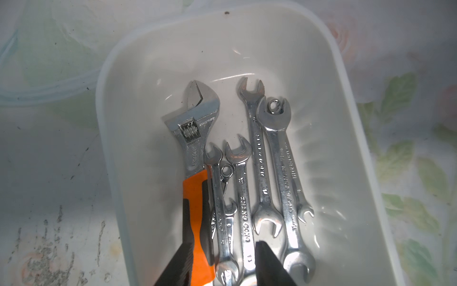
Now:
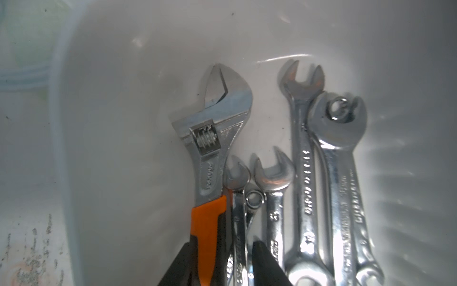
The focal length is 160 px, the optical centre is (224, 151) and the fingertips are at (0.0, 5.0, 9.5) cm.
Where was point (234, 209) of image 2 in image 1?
[213, 179]
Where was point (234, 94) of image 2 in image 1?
[207, 100]
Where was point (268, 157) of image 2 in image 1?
[234, 142]
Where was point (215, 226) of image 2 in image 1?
[200, 190]
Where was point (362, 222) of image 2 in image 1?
[296, 177]
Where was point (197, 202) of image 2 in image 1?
[186, 175]
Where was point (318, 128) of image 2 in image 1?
[263, 119]
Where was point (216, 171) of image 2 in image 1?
[198, 152]
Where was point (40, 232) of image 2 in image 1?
[51, 222]
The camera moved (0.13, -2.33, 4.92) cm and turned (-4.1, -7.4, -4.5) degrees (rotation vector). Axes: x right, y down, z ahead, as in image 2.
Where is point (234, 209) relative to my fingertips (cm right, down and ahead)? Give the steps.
Match in image 1: (213, 179)
Lens distortion: small
Corrected for the turn = (213, 179) rotated by (4.1, 7.4, 4.5) degrees = (232, 167)
Disparity in y = 167 - 209 = -42 px
Pixels from centre = 167 - 151 = 16 px
Depth = (focal length · move down - pixels from centre · move ahead) / disparity = (160 · (-2.33) - 16 · 4.92) / (-42) = (-372.8 - 78.72) / (-42) = -451.52 / (-42) = 10.8 cm
Right of the camera ≈ 0.7 cm
Down from the camera ≈ 3.7 cm
From the fingertips = (right, down, depth) - fingertips = (0.7, 3.7, 10.8) - (0.0, 5.0, 9.5) = (0.7, -1.3, 1.3) cm
Between the fingers? no
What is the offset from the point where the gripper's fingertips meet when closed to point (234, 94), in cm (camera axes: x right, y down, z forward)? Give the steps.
Match in image 1: (207, 100)
Lens distortion: small
Corrected for the turn = (207, 100) rotated by (4.1, 7.4, 4.5) degrees = (232, 87)
Disparity in y = 87 - 94 = -7 px, too small to triangulate
Estimated depth ≈ 10.9 cm
Right of the camera ≈ 0.7 cm
Down from the camera ≈ -3.6 cm
From the fingertips = (right, down, depth) - fingertips = (0.7, -3.6, 10.9) - (0.0, 5.0, 9.5) = (0.7, -8.6, 1.4) cm
Between the fingers? no
